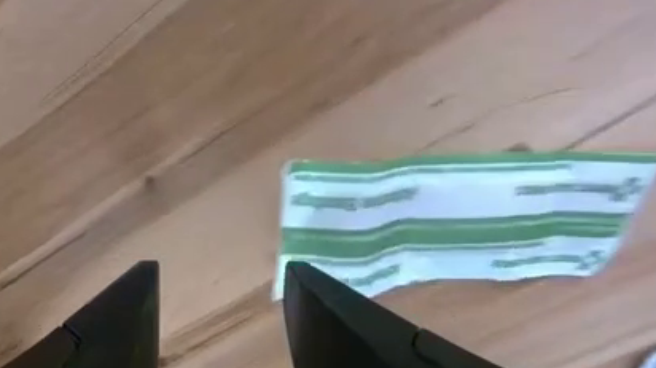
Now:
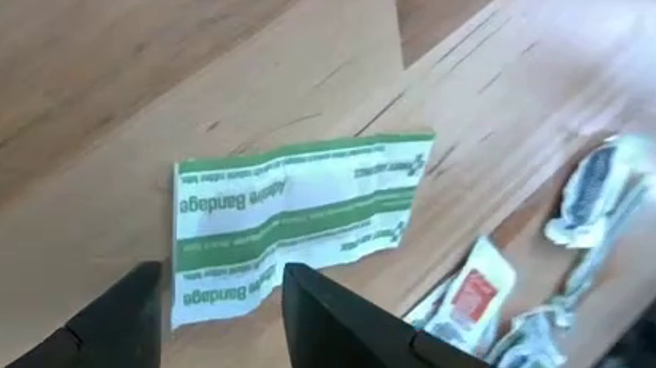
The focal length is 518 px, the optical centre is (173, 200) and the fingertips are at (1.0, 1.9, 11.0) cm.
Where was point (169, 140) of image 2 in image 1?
[382, 119]
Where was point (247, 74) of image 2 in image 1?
[472, 56]
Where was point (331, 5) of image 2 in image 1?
out of view
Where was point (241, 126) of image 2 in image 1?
[466, 104]
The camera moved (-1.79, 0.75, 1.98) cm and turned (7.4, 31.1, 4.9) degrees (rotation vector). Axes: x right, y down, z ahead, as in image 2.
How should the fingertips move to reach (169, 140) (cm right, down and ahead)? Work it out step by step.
Same point in image 1: (382, 119)
Lens distortion: small
With the camera's turn undone = (382, 119) rotated by (-7.4, -31.1, -4.9) degrees = (85, 186)
Parallax in x = 85 - 169 = -84 px
Pixels from centre = 85 - 173 = -88 px
Depth = (focal length * move right - pixels from centre * move ahead) / parallax = (518 * (-1.79) - (-88) * 1.98) / (-84) = (-927.22 - (-174.24)) / (-84) = -752.98 / (-84) = 9.0 cm
Right of the camera = (x - centre x) * depth / focal length = (169 - 173) * 9.0 / 518 = -0.1 cm
Down from the camera = (y - centre y) * depth / focal length = (140 - 200) * 9.0 / 518 = -1.0 cm
From the fingertips = (right, down, depth) - fingertips = (-0.1, -1.0, 9.0) - (1.0, 1.9, 11.0) = (-1.1, -2.9, -2.0) cm
Is that point where the fingertips would close? no
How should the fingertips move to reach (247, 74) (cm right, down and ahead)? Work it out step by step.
Same point in image 1: (472, 56)
Lens distortion: small
With the camera's turn undone = (472, 56) rotated by (-7.4, -31.1, -4.9) degrees = (152, 131)
Parallax in x = 152 - 247 = -95 px
Pixels from centre = 152 - 173 = -21 px
Depth = (focal length * move right - pixels from centre * move ahead) / parallax = (518 * (-1.79) - (-21) * 1.98) / (-95) = (-927.22 - (-41.58)) / (-95) = -885.64 / (-95) = 9.3 cm
Right of the camera = (x - centre x) * depth / focal length = (247 - 173) * 9.3 / 518 = 1.3 cm
Down from the camera = (y - centre y) * depth / focal length = (74 - 200) * 9.3 / 518 = -2.3 cm
From the fingertips = (right, down, depth) - fingertips = (1.3, -2.3, 9.3) - (1.0, 1.9, 11.0) = (0.3, -4.2, -1.7) cm
Is that point where the fingertips would close? no
